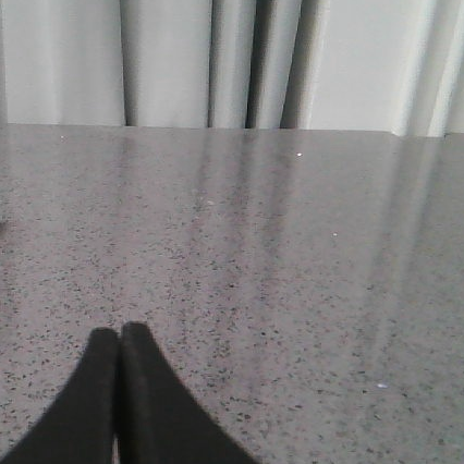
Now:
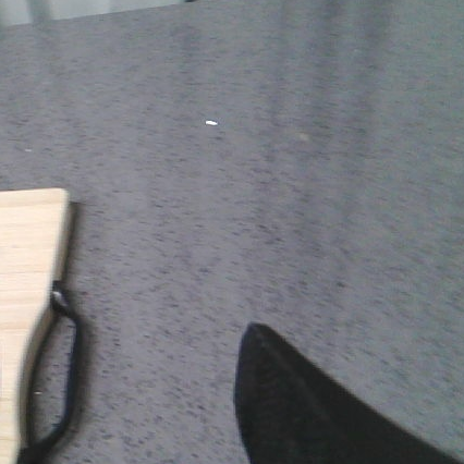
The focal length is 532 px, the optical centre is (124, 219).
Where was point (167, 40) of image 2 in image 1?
[104, 143]
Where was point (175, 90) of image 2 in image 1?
[106, 169]
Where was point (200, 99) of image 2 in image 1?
[127, 175]
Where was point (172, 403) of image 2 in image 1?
[62, 351]
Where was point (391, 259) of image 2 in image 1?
[278, 275]
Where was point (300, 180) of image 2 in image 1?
[205, 225]
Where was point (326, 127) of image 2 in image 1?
[231, 199]
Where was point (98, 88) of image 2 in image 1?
[37, 162]
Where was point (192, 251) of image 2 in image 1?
[102, 258]
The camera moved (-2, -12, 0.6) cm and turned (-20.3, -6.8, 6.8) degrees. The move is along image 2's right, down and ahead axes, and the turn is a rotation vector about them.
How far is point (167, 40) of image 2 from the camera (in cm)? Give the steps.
In image 1: (104, 143)
Lens distortion: small
Without the rotation = (104, 143) rotated by (20.3, 6.8, -6.8) degrees = (147, -70)
Shift in y = -70 - 40 = -110 px
Pixels from centre = -70 - 219 = -289 px
Depth = (focal length * move down - pixels from centre * move ahead) / shift = (532 * (-12) - (-289) * 0.6) / (-110) = (-6384 - (-173.4)) / (-110) = -6210.6 / (-110) = 56.5 cm
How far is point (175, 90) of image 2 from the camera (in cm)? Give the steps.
In image 1: (106, 169)
Lens distortion: small
Without the rotation = (106, 169) rotated by (20.3, 6.8, -6.8) degrees = (153, -38)
Shift in y = -38 - 90 = -128 px
Pixels from centre = -38 - 219 = -257 px
Depth = (focal length * move down - pixels from centre * move ahead) / shift = (532 * (-12) - (-257) * 0.6) / (-128) = (-6384 - (-154.2)) / (-128) = -6229.8 / (-128) = 48.7 cm
